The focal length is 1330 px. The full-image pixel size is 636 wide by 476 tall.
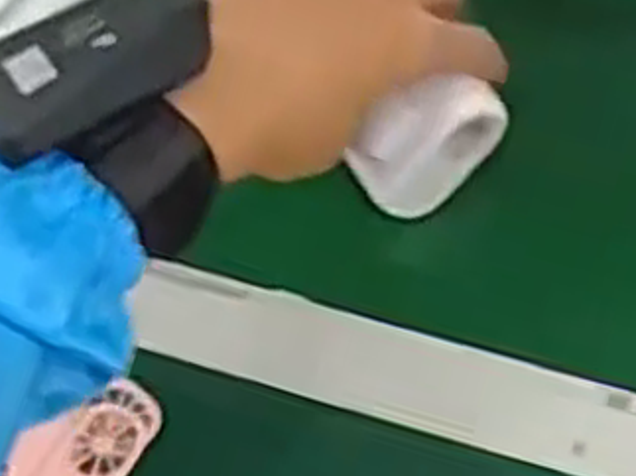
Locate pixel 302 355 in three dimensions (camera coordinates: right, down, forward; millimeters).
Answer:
(-6, 46, 523)

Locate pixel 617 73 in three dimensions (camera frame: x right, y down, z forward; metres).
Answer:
(0.155, -0.085, 0.686)

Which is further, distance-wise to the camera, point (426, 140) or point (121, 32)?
point (426, 140)

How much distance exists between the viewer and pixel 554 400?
0.52 metres

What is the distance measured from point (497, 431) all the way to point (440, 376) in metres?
0.03

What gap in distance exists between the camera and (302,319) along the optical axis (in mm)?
546

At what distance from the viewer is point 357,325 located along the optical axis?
1.786 ft

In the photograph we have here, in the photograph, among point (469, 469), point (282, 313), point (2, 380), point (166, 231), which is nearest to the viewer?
point (2, 380)

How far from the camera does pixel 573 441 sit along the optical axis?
0.51 meters

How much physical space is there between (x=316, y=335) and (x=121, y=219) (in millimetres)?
161

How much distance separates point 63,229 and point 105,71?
46 mm

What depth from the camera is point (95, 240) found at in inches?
15.18

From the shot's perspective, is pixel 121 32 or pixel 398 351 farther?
pixel 398 351

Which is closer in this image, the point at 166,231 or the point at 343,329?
the point at 166,231

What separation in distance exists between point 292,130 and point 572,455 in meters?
0.17

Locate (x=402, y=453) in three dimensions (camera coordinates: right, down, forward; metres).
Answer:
(0.032, 0.082, 0.502)

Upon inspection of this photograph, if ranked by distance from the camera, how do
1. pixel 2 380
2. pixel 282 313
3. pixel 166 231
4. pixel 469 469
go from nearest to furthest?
pixel 2 380, pixel 166 231, pixel 469 469, pixel 282 313

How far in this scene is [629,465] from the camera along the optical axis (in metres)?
0.50

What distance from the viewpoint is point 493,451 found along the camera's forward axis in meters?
0.51

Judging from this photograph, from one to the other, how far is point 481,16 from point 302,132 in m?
0.27

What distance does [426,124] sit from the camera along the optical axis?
54.5 cm

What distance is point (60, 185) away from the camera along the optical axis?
1.263 feet

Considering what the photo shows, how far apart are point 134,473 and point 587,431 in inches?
6.95
